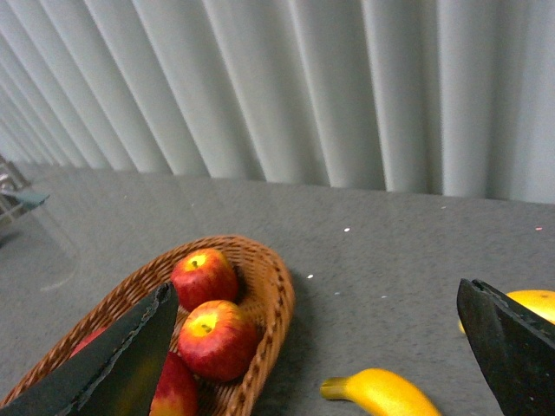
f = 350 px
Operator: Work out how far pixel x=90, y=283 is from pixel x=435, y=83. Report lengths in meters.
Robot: The distance is about 0.60 m.
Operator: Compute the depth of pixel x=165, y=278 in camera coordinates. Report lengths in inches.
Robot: 17 in, roughly.
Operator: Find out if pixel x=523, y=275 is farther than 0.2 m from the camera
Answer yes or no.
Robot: Yes.
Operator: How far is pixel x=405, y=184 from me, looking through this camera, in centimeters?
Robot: I'd say 52 cm.
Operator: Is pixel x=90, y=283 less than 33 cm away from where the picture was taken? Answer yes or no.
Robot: No.
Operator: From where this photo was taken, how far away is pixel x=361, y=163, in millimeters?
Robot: Depth: 551 mm.
